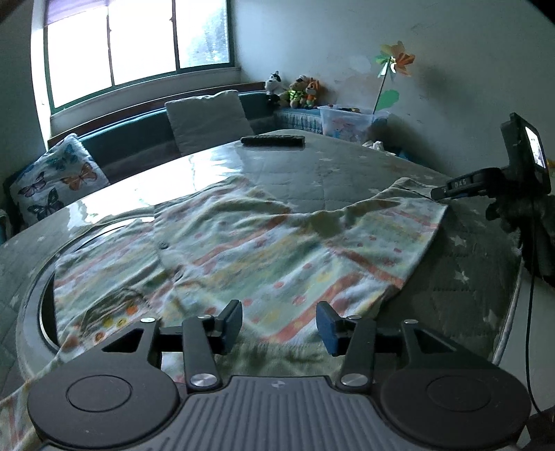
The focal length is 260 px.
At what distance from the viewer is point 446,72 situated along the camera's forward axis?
1.009m

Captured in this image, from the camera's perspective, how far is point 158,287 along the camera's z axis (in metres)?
0.245

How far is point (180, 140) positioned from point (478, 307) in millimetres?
1923

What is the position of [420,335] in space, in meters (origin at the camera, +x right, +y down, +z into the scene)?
(0.053, 0.035, 0.083)

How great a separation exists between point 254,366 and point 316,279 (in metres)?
0.102

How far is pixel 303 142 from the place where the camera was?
0.632 meters

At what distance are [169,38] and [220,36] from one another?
2.016 feet

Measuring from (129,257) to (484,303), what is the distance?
1.369 feet

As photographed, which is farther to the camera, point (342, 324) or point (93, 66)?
point (93, 66)

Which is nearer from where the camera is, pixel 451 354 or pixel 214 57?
pixel 451 354

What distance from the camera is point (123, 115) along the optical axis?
1.714 meters

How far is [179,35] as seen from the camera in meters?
1.932

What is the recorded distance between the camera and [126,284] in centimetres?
24.6

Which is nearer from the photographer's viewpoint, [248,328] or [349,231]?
[248,328]

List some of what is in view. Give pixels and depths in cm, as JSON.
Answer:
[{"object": "black remote", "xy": [273, 141], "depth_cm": 63.1}, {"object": "small patterned shirt", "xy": [264, 250], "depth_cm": 27.9}, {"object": "quilted table", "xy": [461, 288], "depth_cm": 22.1}]

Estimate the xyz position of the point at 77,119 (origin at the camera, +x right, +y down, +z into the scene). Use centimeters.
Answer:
(-187.0, -114.0, 161.4)

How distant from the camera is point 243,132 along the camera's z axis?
6.156ft

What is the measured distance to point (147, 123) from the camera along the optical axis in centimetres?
153.9
